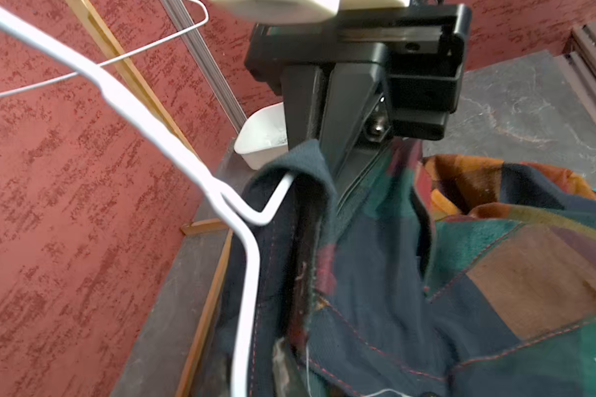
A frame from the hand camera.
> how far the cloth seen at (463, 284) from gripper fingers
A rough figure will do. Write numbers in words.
fourteen centimetres
